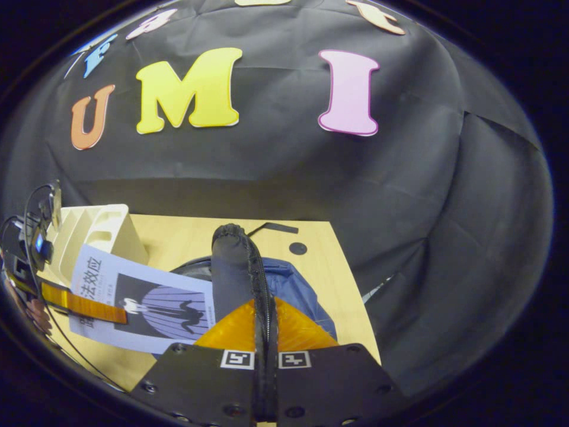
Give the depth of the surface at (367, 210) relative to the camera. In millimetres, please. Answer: The camera is 643mm from the surface at (367, 210).
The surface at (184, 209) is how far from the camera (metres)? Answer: 0.652m.
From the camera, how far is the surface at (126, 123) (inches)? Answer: Depth: 17.5in.
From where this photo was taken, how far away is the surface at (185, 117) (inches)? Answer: Roughly 18.3in.
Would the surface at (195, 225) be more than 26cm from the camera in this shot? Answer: yes
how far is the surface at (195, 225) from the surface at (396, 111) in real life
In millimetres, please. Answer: Around 794mm.
